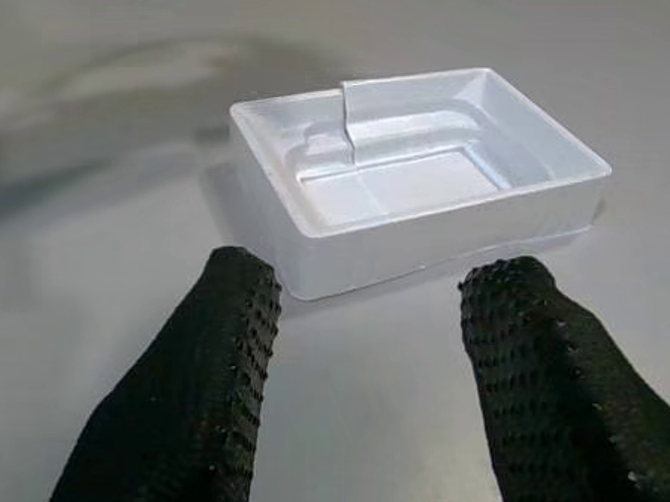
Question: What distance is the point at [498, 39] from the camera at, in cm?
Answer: 41.9 centimetres

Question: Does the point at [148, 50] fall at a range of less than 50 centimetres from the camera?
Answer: yep

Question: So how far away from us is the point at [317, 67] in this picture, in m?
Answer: 0.367 metres

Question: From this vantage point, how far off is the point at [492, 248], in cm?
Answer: 25.1 centimetres

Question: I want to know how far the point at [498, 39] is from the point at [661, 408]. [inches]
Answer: 15.7 inches

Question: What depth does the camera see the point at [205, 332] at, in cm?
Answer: 7.3 centimetres

